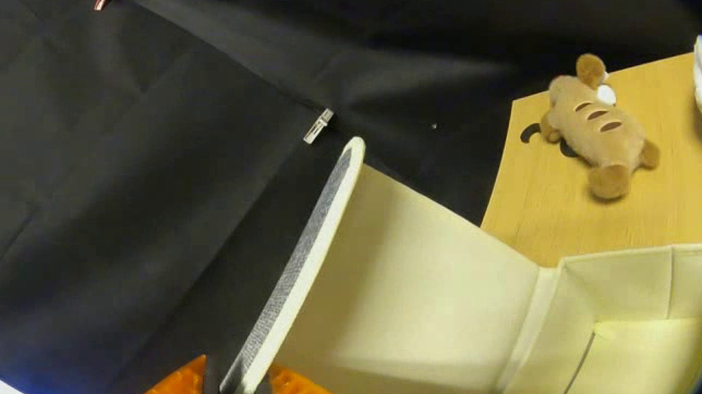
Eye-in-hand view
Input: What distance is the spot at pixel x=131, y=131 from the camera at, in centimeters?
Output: Close to 67.4 centimeters.
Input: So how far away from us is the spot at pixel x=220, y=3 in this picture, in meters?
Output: Its depth is about 0.722 meters.
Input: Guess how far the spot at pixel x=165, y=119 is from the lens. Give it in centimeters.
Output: Roughly 71.1 centimeters.
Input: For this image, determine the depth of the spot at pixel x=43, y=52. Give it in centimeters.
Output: Roughly 59.5 centimeters.
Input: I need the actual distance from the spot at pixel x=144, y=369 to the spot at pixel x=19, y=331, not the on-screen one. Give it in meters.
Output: Straight line: 0.314 meters.
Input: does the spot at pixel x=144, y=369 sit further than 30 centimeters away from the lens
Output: yes
